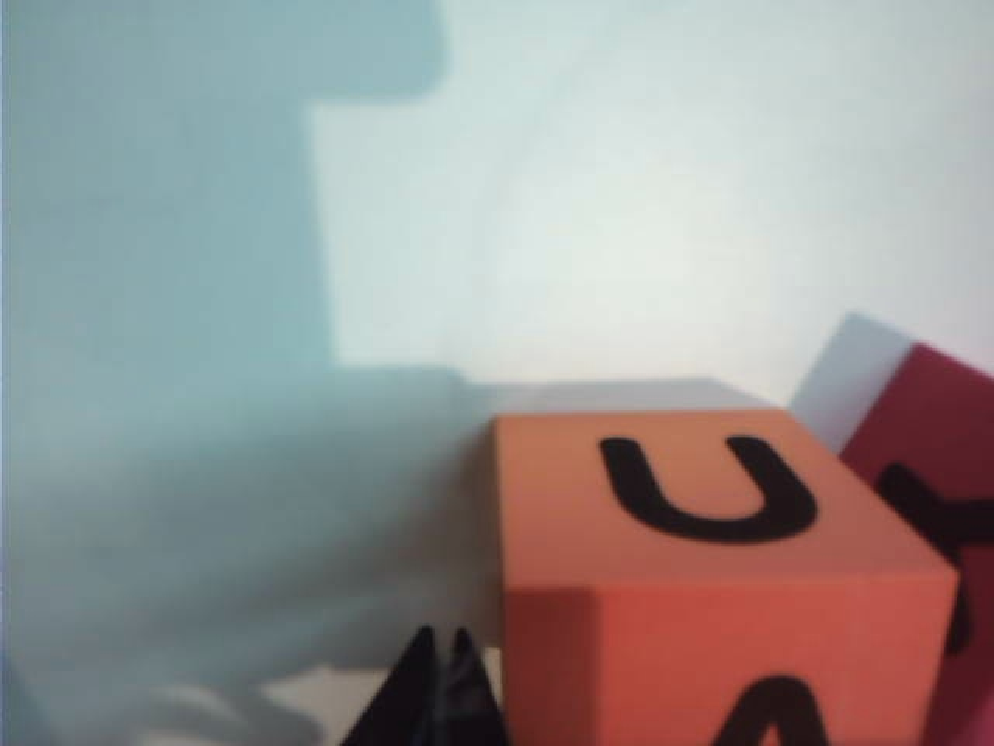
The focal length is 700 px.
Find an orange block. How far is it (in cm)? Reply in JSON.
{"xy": [715, 575], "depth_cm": 7.7}
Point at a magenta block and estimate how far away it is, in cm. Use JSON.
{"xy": [932, 467], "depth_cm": 10.7}
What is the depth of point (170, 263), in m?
0.116
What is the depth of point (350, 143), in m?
0.111
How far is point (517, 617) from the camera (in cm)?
7.8
